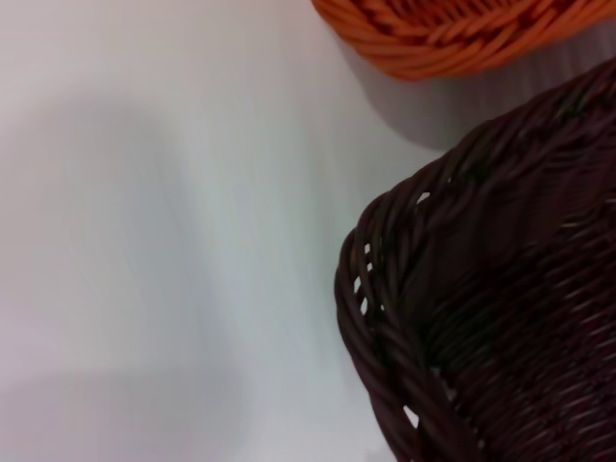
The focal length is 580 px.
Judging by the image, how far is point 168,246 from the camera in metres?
0.247

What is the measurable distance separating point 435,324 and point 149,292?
0.124 meters

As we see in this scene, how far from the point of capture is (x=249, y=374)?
252 mm

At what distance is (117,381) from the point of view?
251mm

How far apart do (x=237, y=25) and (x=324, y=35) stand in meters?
0.035

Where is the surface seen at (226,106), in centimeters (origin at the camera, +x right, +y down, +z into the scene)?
(-3.3, -5.1, 23.9)

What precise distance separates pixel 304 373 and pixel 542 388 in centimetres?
10.5

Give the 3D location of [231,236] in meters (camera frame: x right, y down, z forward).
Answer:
(-0.032, 0.002, 0.246)

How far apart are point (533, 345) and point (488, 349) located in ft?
0.064

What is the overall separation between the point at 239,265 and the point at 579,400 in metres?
0.161

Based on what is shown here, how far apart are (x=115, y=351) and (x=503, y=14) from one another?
19.5 centimetres

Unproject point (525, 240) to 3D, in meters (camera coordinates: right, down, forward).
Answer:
(0.091, 0.004, 0.246)

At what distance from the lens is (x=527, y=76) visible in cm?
24.8

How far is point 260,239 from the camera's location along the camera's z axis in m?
0.246

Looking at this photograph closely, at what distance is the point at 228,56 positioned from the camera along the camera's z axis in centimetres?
23.8

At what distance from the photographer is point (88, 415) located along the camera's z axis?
251mm

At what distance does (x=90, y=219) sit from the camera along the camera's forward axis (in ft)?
0.805

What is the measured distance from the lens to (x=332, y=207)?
24.5 cm
